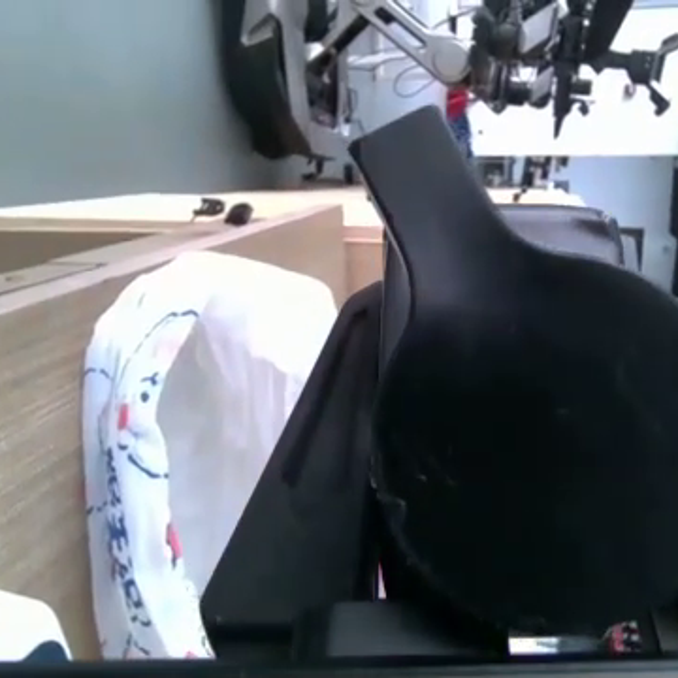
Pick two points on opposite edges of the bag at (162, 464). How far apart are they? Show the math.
Actual size ≈ 23.3 cm
Edge pixels: (100, 637), (238, 258)
Size in pixels = √((238 - 100)² + (637 - 258)²) = 403 px
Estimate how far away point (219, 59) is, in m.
1.76
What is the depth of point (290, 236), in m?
0.60
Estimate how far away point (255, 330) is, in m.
0.42
